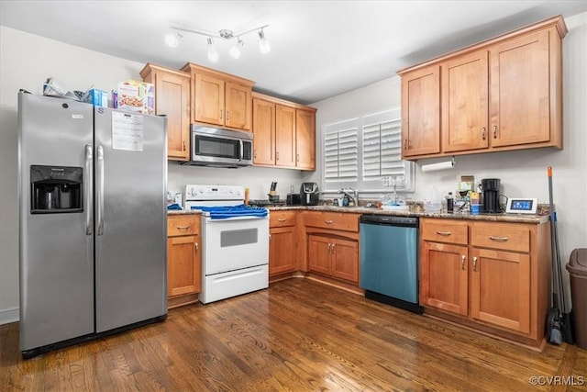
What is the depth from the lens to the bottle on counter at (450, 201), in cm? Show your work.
Opposite edges: (449, 191), (451, 213)
Actual size across the view: about 21.1 cm
Apparent size = sqrt((451 - 449)^2 + (213 - 191)^2) = 22 px
Focal length: about 300 px
Distance = focal length * actual size / apparent size = 300 * 21.1 / 22 = 287.7 cm
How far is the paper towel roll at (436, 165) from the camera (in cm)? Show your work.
Opposite edges: (421, 170), (455, 162)
Actual size across the view: about 35.4 cm
Apparent size = sqrt((455 - 421)^2 + (170 - 162)^2) = 35 px
Distance = focal length * actual size / apparent size = 300 * 35.4 / 35 = 303.4 cm
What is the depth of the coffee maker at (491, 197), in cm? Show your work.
Opposite edges: (490, 178), (490, 213)
Actual size across the view: about 30.8 cm
Apparent size = 213 - 178 = 35 px
Distance = focal length * actual size / apparent size = 300 * 30.8 / 35 = 264.0 cm
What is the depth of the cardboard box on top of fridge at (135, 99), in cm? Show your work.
Opposite edges: (116, 97), (154, 97)
Actual size across the view: about 32.4 cm
Apparent size = 154 - 116 = 38 px
Distance = focal length * actual size / apparent size = 300 * 32.4 / 38 = 255.8 cm
